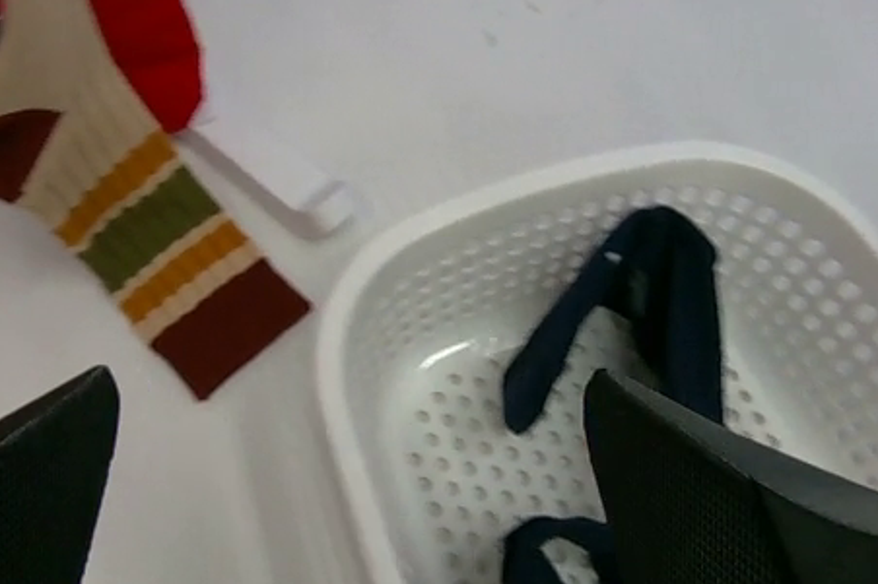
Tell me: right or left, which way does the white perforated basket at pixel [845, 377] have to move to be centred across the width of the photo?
Left

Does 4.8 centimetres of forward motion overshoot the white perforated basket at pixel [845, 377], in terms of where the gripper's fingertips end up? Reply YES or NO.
NO

